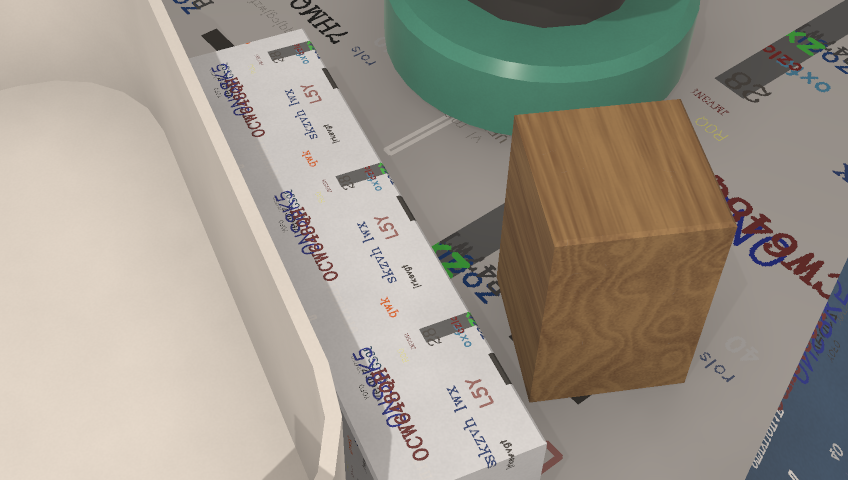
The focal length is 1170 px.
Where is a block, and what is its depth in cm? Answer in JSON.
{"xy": [609, 247], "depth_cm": 30.5}
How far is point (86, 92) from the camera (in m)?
0.440
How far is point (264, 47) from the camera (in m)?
0.404
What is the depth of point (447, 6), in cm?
42.7
